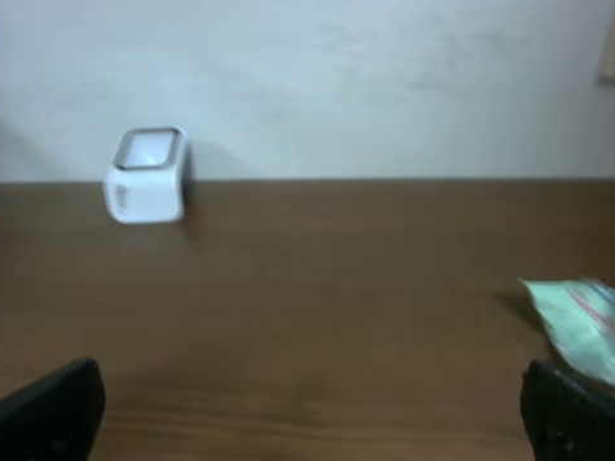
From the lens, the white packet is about 27.4 centimetres away.
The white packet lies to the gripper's right.
